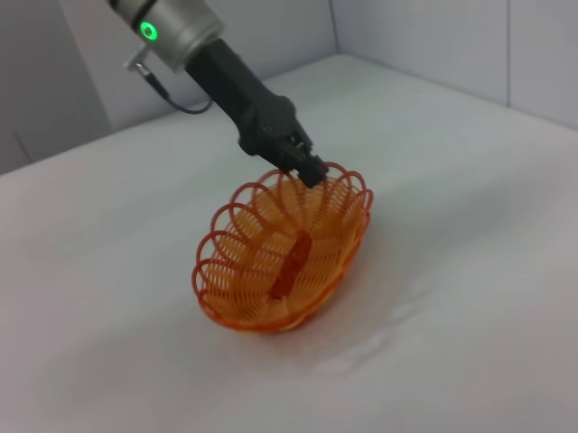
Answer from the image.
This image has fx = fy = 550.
> Tell me the distance from the viewpoint to the basket. (Unit: millimeters)
510 millimetres
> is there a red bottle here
nope
